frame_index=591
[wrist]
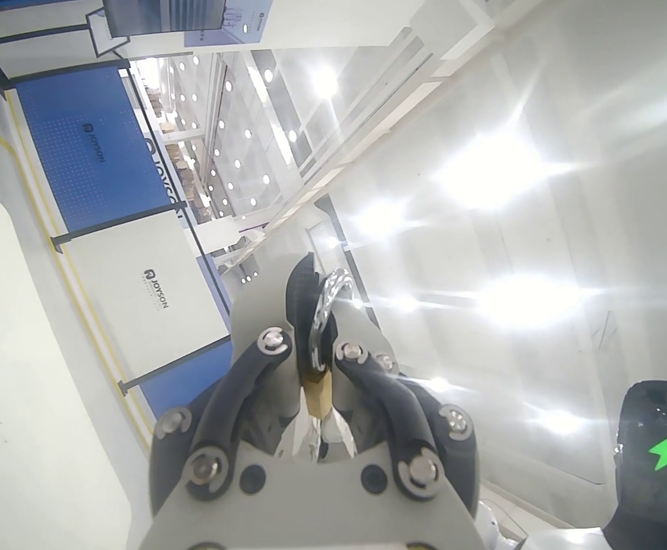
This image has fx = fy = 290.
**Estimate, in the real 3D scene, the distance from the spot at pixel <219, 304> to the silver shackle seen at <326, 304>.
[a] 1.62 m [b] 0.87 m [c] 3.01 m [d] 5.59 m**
[c]

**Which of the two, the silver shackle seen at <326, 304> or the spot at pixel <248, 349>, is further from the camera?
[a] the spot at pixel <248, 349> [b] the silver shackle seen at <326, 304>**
[b]

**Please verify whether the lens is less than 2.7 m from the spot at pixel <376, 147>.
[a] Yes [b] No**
[b]

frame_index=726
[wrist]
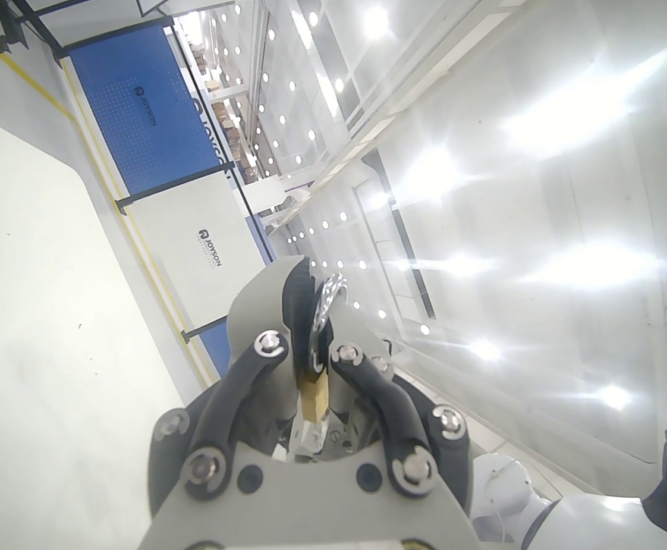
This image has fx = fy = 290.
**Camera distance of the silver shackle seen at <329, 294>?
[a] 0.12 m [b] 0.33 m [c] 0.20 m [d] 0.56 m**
[a]

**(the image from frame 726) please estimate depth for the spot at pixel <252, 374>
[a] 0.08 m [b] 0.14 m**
[a]

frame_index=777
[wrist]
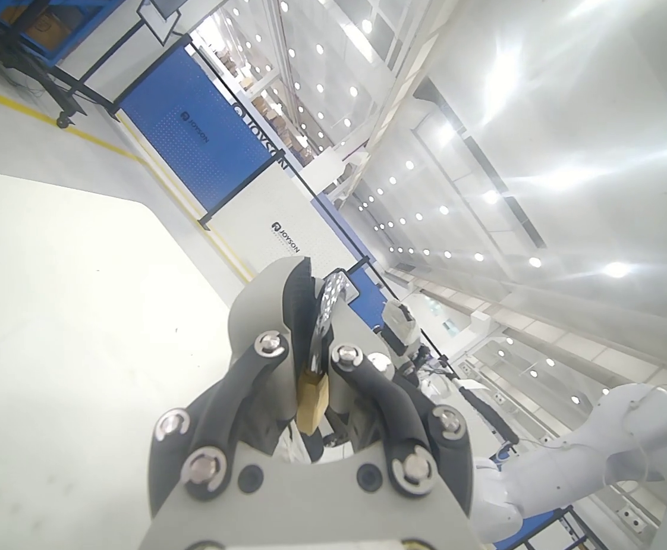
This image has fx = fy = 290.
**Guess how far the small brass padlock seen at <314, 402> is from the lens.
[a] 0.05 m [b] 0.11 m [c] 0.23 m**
[b]

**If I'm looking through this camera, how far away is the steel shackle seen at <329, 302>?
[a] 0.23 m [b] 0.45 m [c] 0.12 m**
[c]

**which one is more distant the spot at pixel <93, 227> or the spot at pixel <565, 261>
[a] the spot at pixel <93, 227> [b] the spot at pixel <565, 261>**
[b]

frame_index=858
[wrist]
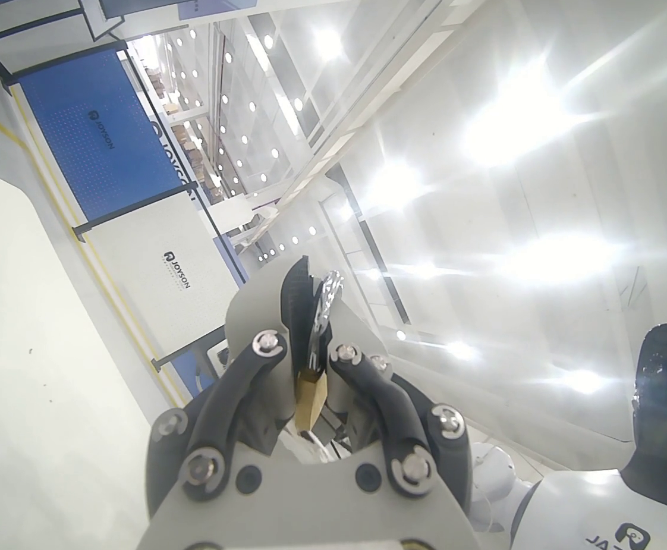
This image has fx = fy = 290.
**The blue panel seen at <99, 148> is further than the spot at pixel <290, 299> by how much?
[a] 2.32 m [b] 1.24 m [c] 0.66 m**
[a]

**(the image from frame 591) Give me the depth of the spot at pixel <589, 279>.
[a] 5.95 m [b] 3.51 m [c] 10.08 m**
[b]

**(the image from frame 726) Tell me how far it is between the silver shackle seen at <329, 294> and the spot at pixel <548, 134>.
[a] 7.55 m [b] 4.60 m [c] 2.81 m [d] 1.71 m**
[b]

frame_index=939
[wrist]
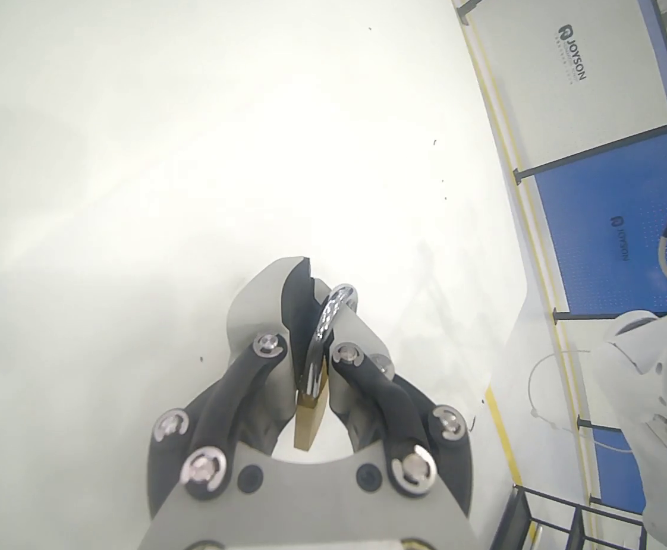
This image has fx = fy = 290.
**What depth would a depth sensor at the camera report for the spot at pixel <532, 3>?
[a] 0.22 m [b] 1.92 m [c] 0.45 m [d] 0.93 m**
[b]

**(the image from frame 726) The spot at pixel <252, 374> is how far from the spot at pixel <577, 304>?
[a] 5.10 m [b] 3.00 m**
[a]

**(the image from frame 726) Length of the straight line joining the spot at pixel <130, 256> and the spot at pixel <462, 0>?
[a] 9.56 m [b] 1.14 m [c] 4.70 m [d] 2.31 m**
[c]

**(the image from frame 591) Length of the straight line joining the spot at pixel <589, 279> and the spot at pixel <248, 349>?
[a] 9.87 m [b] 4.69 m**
[b]

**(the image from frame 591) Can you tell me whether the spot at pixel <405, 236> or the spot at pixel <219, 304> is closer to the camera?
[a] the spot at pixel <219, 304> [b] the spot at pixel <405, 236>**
[a]

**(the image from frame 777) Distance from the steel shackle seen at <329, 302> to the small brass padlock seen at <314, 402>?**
0.04 m

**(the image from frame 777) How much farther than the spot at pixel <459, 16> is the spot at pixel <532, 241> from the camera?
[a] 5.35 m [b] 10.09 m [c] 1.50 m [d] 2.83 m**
[c]

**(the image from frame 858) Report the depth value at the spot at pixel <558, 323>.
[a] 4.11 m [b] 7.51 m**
[a]

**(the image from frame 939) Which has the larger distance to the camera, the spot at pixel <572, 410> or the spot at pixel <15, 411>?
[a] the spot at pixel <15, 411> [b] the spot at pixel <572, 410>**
[b]

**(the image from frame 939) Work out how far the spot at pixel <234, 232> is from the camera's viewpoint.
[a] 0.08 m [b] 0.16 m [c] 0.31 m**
[b]

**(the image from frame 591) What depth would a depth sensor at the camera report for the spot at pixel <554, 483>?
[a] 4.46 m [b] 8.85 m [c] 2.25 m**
[a]

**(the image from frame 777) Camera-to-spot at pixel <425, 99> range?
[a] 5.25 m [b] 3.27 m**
[a]

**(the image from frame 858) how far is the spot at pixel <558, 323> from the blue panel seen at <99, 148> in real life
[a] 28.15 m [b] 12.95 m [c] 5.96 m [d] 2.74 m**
[c]

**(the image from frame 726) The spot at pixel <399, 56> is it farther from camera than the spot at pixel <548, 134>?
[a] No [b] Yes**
[b]

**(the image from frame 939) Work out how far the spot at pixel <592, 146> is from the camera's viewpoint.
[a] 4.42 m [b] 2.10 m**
[b]

